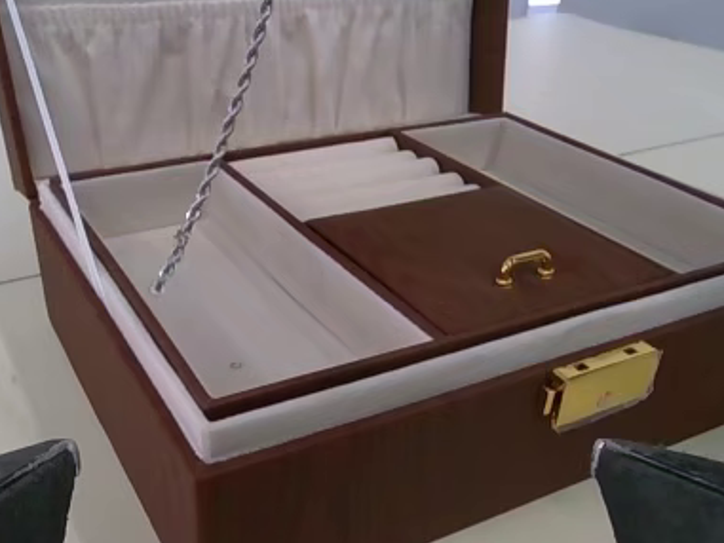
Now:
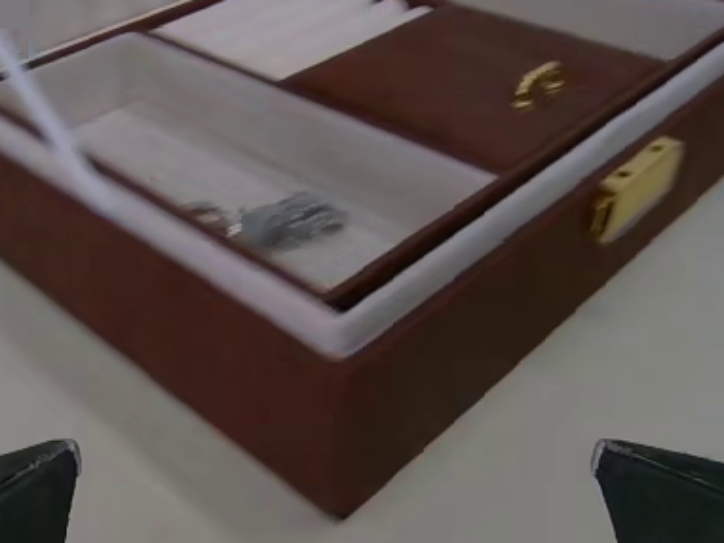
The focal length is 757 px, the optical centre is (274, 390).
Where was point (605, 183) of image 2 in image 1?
[556, 371]
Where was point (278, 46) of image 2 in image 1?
[322, 193]
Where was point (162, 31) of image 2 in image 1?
[237, 164]
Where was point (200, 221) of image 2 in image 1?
[147, 316]
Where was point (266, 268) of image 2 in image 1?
[173, 366]
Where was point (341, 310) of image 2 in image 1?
[212, 418]
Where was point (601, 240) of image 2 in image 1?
[555, 426]
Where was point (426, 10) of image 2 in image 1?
[473, 187]
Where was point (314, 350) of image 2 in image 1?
[193, 450]
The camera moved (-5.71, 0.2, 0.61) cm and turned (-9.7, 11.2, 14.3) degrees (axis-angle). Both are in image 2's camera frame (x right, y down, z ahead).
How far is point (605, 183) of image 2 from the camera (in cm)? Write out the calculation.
Match in image 1: (556, 371)
Lens distortion: small
Without the rotation = (556, 371) rotated by (9.7, -11.2, -14.3) degrees = (374, 196)
Parallax in x = 374 − 605 = -231 px
Pixels from centre = 374 − 274 = 100 px
Depth = (focal length × move right − pixels from centre × move ahead) / parallax = (757 × (-5.71) − 100 × 0.61) / (-231) = (-4322.47 − 61) / (-231) = -4383.47 / (-231) = 19.0 cm
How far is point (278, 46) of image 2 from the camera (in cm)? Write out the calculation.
Match in image 1: (322, 193)
Lens distortion: small
Without the rotation = (322, 193) rotated by (9.7, -11.2, -14.3) degrees = (102, 58)
Parallax in x = 102 − 278 = -176 px
Pixels from centre = 102 − 274 = -172 px
Depth = (focal length × move right − pixels from centre × move ahead) / parallax = (757 × (-5.71) − (-172) × 0.61) / (-176) = (-4322.47 − (-104.92)) / (-176) = -4217.55 / (-176) = 24.0 cm
